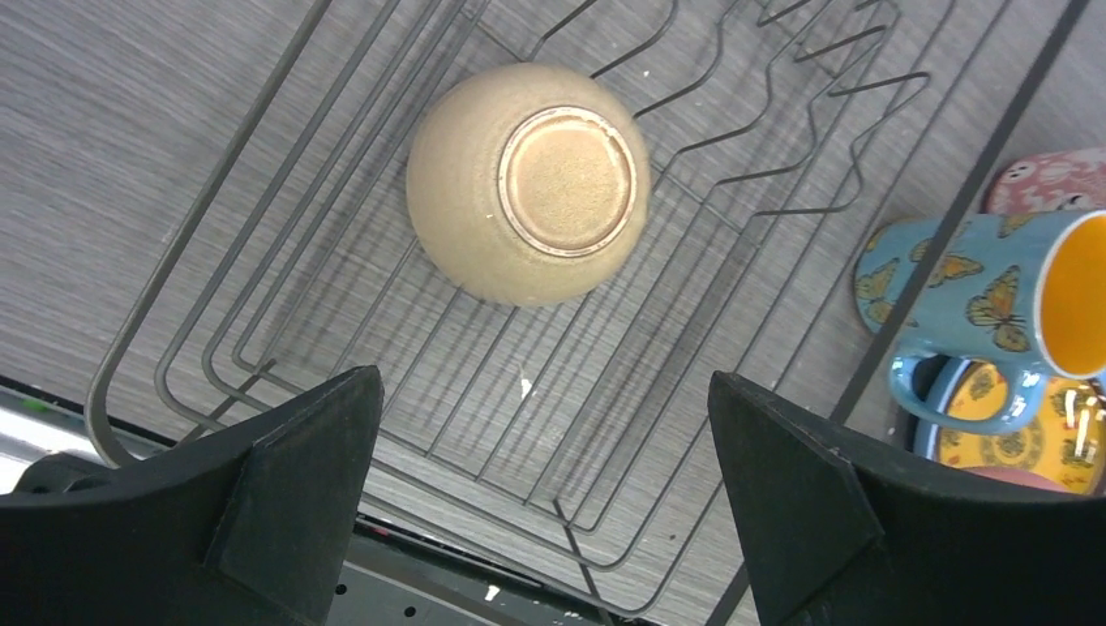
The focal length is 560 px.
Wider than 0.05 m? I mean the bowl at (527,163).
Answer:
yes
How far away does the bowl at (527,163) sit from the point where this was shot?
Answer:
Estimated at 0.213 m.
